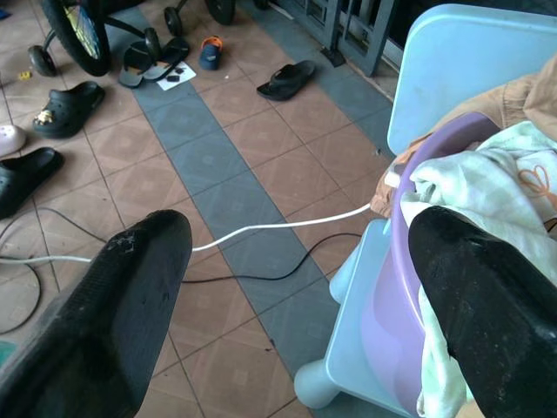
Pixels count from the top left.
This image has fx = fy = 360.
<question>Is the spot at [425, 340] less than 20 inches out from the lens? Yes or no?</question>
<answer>yes</answer>
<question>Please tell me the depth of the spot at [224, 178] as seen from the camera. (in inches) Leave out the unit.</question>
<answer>39.7</answer>
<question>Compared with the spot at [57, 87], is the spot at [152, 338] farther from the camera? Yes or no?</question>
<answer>no</answer>
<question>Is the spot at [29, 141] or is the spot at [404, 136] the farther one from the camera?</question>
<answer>spot at [29, 141]</answer>
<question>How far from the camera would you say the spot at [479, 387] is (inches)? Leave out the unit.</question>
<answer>2.8</answer>
